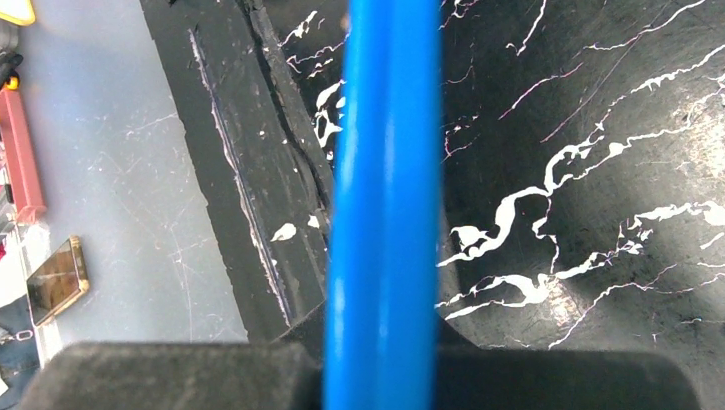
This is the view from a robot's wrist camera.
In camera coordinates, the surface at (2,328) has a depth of 74.0 cm.
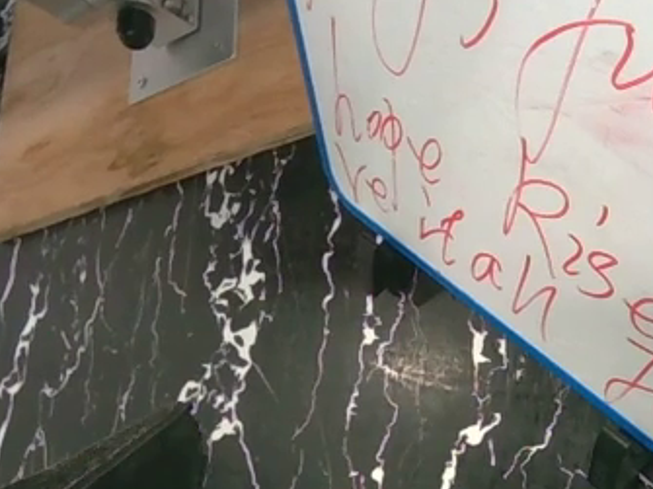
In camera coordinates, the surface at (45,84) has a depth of 68.1 cm.
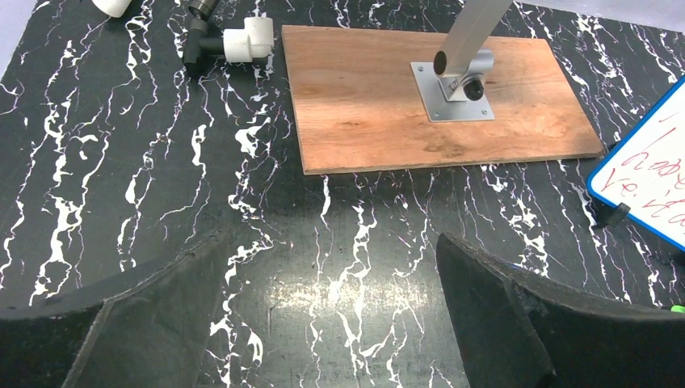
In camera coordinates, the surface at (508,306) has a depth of 8.8 cm.
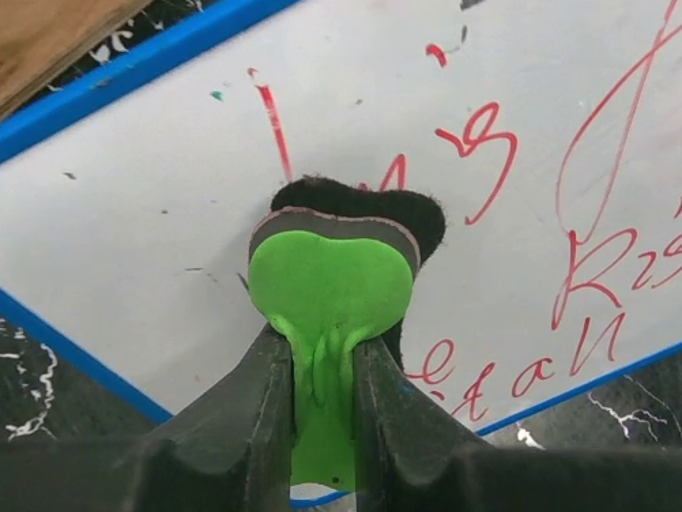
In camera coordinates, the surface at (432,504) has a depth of 4.4 cm.
